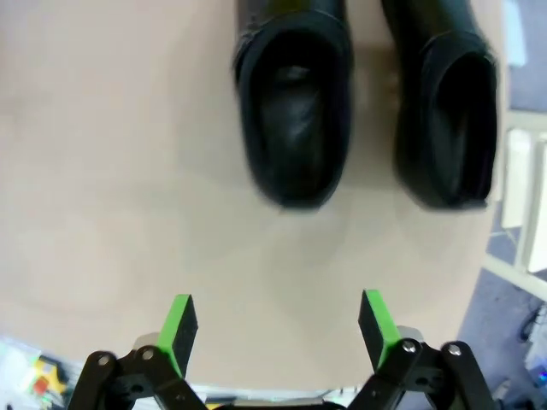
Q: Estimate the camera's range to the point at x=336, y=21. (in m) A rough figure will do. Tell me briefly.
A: Estimated at 0.15 meters.
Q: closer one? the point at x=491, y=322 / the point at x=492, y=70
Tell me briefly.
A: The point at x=492, y=70, by the look of it.
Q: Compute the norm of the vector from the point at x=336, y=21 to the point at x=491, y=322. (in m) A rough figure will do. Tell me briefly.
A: Best guess: 1.87 meters.
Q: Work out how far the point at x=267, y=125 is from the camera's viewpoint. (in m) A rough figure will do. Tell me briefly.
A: Estimated at 0.19 meters.
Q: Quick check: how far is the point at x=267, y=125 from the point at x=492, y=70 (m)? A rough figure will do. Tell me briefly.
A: approx 0.15 meters
